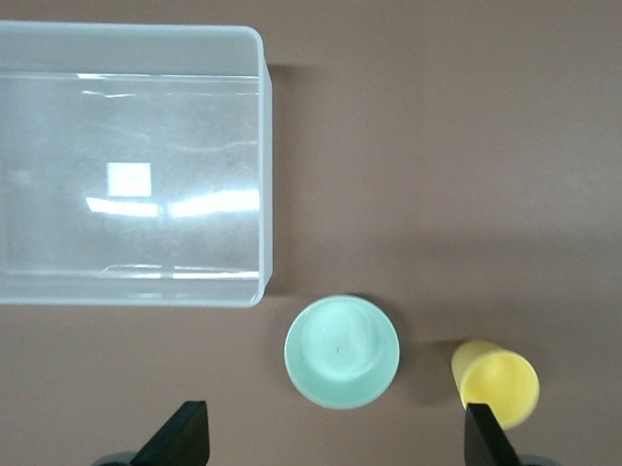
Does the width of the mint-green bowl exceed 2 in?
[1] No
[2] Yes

2

